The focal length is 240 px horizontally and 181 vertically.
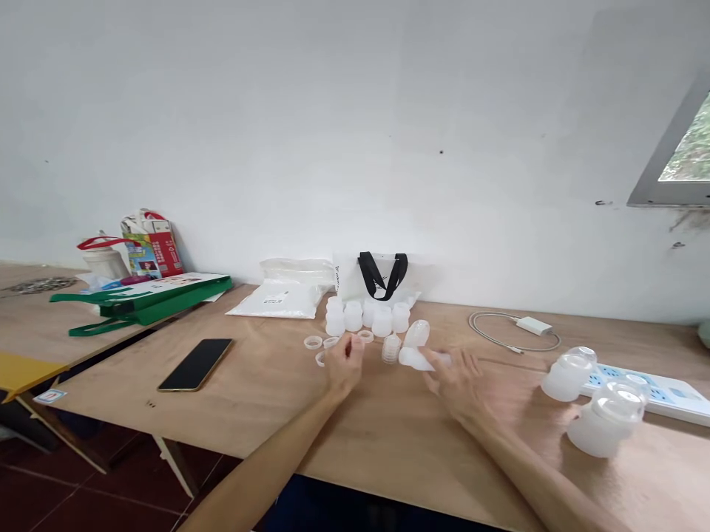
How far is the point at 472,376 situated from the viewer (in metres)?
0.370

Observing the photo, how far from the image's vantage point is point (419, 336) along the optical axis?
500 millimetres

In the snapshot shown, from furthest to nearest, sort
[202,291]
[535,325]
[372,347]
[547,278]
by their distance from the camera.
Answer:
1. [202,291]
2. [547,278]
3. [535,325]
4. [372,347]

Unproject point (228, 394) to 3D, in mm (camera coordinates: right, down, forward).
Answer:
(-236, 316, 428)

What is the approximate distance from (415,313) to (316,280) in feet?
1.246

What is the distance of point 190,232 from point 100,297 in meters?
0.413

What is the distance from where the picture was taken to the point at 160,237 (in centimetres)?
85.3

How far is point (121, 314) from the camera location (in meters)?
0.700

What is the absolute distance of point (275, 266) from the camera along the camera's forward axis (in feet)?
2.901

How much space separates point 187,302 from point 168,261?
0.275 meters

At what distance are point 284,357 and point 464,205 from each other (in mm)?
715

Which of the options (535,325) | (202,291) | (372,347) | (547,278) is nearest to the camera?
(372,347)

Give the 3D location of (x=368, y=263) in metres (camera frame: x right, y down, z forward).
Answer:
(0.034, -0.007, 0.601)

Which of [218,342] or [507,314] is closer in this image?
[218,342]

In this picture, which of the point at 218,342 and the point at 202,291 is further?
the point at 202,291

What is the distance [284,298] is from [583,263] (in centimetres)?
89.7

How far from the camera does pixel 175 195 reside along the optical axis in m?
0.869

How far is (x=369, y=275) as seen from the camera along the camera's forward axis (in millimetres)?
606

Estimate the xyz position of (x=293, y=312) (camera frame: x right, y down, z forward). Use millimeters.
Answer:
(-179, 176, 673)

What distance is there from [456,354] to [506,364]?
0.241 m

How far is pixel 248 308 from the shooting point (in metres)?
0.718

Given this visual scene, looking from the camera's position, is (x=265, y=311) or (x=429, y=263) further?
(x=429, y=263)

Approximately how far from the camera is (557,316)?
755 mm
